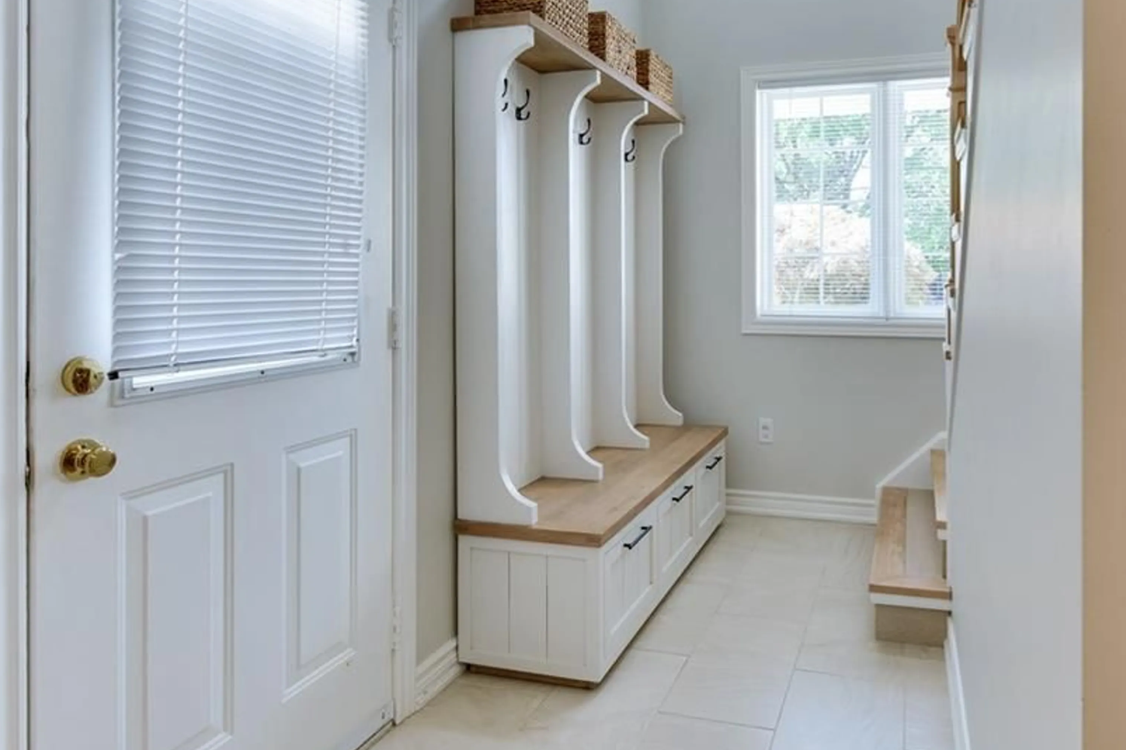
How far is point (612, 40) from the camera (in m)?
3.199
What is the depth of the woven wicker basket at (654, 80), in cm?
383.6
